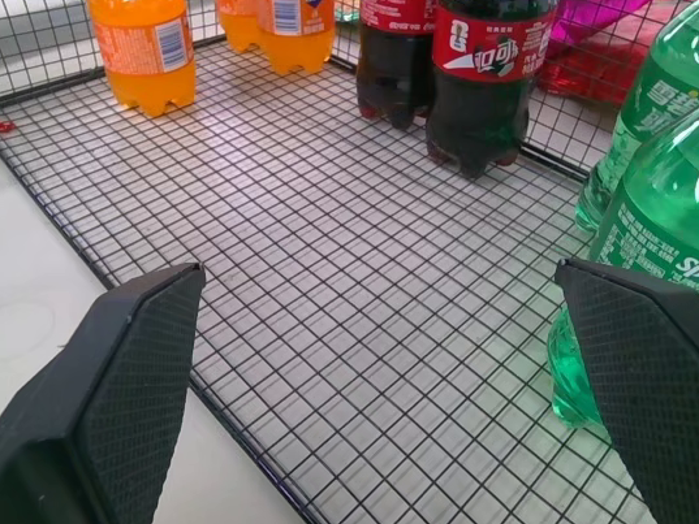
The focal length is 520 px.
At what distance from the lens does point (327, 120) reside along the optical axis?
1.270 feet

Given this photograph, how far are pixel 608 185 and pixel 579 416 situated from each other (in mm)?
126

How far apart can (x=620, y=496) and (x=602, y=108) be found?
0.983 feet

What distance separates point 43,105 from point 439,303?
1.111ft

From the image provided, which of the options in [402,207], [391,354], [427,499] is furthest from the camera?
[402,207]

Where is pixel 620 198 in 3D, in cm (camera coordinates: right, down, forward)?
(8.3, -2.0, 16.0)

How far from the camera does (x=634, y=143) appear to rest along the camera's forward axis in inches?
9.56

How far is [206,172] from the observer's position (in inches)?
13.20

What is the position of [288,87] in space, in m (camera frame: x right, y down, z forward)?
(-0.051, -0.145, 0.422)

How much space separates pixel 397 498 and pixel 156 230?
0.630 ft

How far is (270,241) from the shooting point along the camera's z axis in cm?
29.0

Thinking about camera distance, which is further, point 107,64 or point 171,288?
point 107,64

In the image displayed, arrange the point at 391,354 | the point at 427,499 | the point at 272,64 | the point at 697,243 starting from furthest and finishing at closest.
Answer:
the point at 272,64, the point at 391,354, the point at 427,499, the point at 697,243

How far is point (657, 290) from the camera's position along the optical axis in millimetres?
78

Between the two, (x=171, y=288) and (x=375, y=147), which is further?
(x=375, y=147)

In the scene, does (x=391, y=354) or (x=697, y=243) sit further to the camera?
(x=391, y=354)

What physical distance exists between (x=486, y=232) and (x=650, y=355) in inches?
9.20

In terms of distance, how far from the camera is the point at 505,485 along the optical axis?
0.199m

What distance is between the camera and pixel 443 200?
1.063 ft

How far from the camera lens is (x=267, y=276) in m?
0.271

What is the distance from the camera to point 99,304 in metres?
0.075

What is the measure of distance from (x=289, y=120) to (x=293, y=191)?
0.291 ft

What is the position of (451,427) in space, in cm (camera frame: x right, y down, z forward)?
(4.2, 6.8, 21.5)
